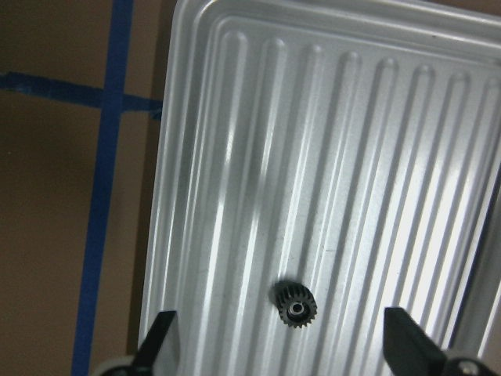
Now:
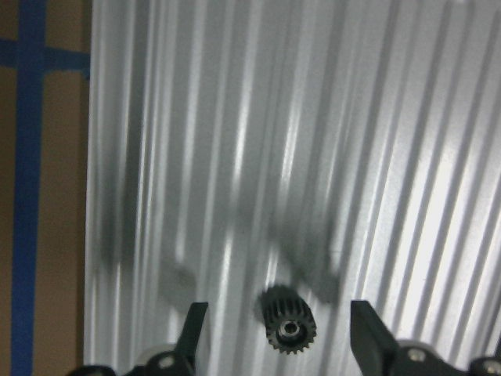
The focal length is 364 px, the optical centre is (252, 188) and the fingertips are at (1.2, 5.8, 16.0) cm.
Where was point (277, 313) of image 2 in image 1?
[287, 296]
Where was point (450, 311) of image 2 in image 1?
[418, 297]
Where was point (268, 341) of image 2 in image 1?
[280, 317]
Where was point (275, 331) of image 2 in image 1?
[286, 310]
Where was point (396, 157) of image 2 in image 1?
[378, 181]
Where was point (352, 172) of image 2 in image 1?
[346, 191]
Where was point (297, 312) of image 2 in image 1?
[302, 296]
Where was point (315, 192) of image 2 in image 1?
[317, 205]
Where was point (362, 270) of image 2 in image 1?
[352, 265]
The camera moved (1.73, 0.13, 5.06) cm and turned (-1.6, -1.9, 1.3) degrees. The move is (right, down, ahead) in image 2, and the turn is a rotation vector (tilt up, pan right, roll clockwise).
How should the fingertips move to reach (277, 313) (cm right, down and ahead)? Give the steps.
Match in image 1: (287, 296)
Lens distortion: small
With the camera's turn undone = (287, 296) rotated by (1.6, 1.9, -1.3) degrees = (301, 284)
Disparity in y = 284 - 313 = -29 px
Pixels from centre = 284 - 188 = 96 px
Depth = (focal length * move down - pixels from centre * move ahead) / disparity = (364 * 0.13 - 96 * 5.06) / (-29) = (47.32 - 485.76) / (-29) = -438.44 / (-29) = 15.1 cm
Right of the camera = (x - centre x) * depth / focal length = (277 - 252) * 15.1 / 364 = 1.0 cm
Down from the camera = (y - centre y) * depth / focal length = (313 - 188) * 15.1 / 364 = 5.2 cm
From the fingertips = (right, down, depth) - fingertips = (1.0, 5.2, 15.1) - (1.2, 5.8, 16.0) = (-0.2, -0.6, -0.9) cm
If I closed now, would that point be between the fingertips? yes
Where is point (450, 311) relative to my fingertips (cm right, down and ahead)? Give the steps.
Match in image 1: (418, 297)
Lens distortion: small
With the camera's turn undone = (418, 297) rotated by (1.6, 1.9, -1.3) degrees = (434, 284)
Disparity in y = 284 - 311 = -27 px
Pixels from centre = 284 - 188 = 96 px
Depth = (focal length * move down - pixels from centre * move ahead) / disparity = (364 * 0.13 - 96 * 5.06) / (-27) = (47.32 - 485.76) / (-27) = -438.44 / (-27) = 16.2 cm
Right of the camera = (x - centre x) * depth / focal length = (450 - 252) * 16.2 / 364 = 8.8 cm
Down from the camera = (y - centre y) * depth / focal length = (311 - 188) * 16.2 / 364 = 5.5 cm
From the fingertips = (right, down, depth) - fingertips = (8.8, 5.5, 16.2) - (1.2, 5.8, 16.0) = (7.6, -0.3, 0.2) cm
If I closed now, would that point be between the fingertips? no
